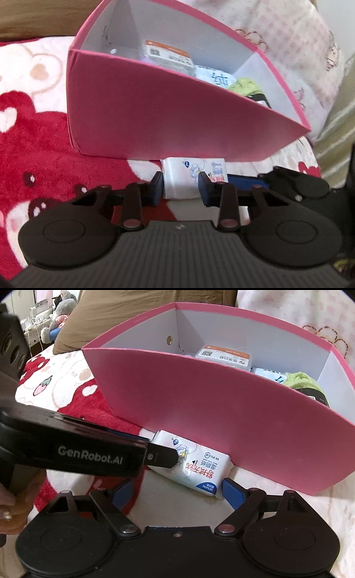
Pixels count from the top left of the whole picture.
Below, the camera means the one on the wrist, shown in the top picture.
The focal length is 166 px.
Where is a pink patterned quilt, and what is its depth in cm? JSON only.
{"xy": [299, 50], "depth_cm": 28.8}
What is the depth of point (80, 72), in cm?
6.0
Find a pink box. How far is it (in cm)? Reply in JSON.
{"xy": [168, 117], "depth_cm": 10.3}
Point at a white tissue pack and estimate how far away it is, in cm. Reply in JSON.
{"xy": [191, 177], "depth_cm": 15.8}
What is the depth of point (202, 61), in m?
0.29
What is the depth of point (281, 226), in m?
0.05
